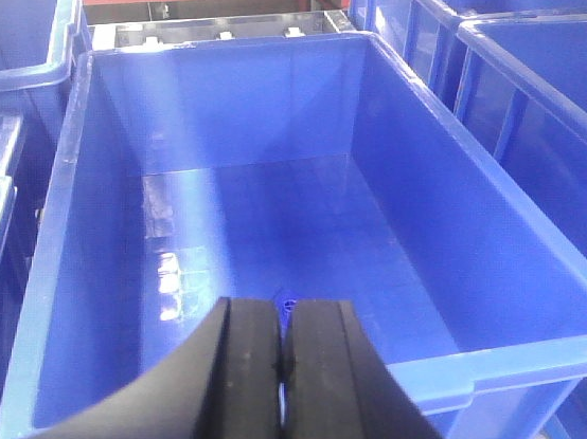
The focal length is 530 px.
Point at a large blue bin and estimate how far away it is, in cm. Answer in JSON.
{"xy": [283, 169], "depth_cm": 70.1}
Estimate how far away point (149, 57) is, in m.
0.601
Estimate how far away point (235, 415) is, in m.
0.083
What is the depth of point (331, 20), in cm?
108.8
